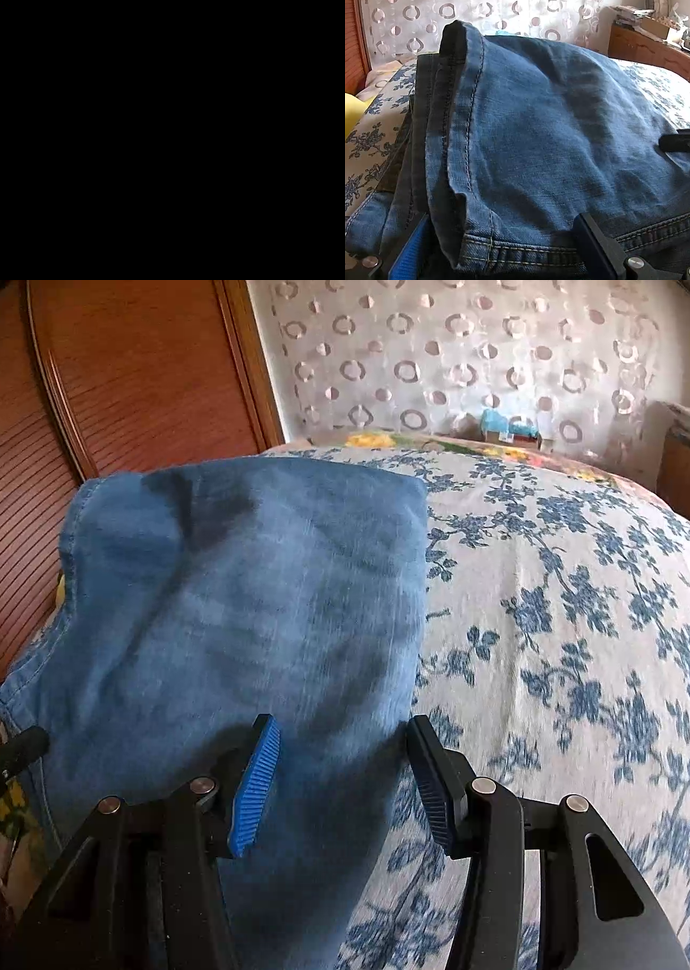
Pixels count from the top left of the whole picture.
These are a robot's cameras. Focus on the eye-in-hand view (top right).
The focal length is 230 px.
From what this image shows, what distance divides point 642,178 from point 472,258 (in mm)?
113

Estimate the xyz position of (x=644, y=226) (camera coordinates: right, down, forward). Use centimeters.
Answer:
(7.3, 4.7, 10.7)

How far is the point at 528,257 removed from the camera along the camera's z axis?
0.09m

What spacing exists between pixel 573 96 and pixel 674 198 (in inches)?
4.29

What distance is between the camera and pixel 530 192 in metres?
0.11

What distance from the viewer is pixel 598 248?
0.08 m

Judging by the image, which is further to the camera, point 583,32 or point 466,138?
point 583,32

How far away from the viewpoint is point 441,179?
10.9 cm

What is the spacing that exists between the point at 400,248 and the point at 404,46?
2.09 meters

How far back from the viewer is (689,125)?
0.26 meters

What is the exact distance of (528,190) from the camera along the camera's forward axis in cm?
11.4

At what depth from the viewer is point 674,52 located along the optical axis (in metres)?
1.30

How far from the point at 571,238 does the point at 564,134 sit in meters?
0.07

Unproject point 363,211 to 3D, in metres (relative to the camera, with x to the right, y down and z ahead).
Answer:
(-0.090, 0.040, 0.106)

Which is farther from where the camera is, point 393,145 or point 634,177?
point 393,145

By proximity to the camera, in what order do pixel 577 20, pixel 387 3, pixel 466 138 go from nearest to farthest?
1. pixel 466 138
2. pixel 387 3
3. pixel 577 20

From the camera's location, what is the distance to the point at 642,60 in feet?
5.41

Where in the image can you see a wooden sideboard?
[674, 60]
